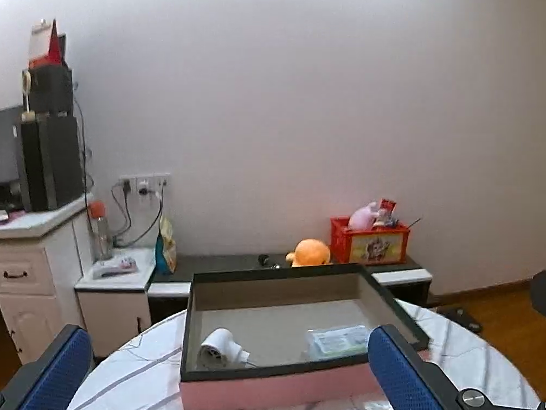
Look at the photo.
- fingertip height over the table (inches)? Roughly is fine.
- 8 inches.
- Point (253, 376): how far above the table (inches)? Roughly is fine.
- 2 inches.
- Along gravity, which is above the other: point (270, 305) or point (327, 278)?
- Point (327, 278).
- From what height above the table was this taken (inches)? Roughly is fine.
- 11 inches.
